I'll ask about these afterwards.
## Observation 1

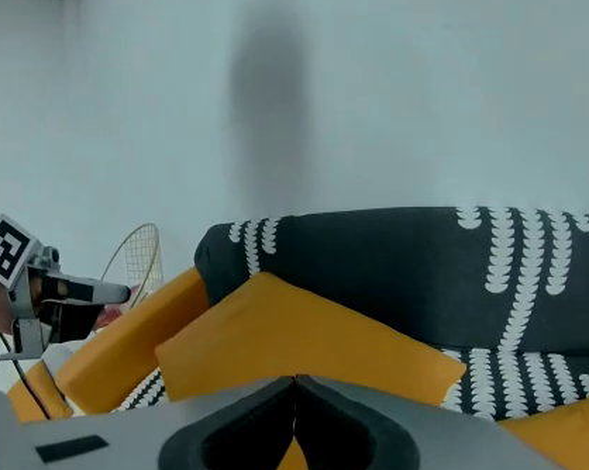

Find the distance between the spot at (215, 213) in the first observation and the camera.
It's 0.710m away.
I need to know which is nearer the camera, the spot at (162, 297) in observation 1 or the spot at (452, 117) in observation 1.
The spot at (452, 117) in observation 1 is the nearer one.
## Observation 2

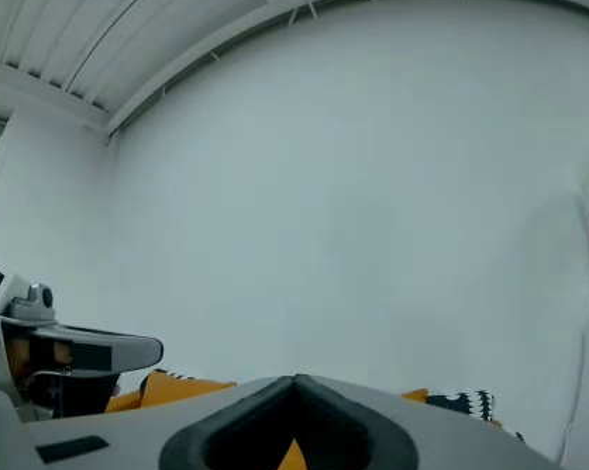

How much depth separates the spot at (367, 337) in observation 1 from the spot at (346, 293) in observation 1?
The spot at (346, 293) in observation 1 is 0.177m farther back.
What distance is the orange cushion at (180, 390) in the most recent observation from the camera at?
Maybe 0.655m.
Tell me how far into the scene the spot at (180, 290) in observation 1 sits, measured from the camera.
That's 0.634m.
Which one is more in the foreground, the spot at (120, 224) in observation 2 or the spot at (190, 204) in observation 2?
The spot at (190, 204) in observation 2 is nearer.
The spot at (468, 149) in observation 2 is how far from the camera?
The camera is 0.635m from the spot at (468, 149) in observation 2.
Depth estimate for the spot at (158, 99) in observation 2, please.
Roughly 1.600m from the viewpoint.
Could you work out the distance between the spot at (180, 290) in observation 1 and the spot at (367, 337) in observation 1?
The distance is about 0.591m.
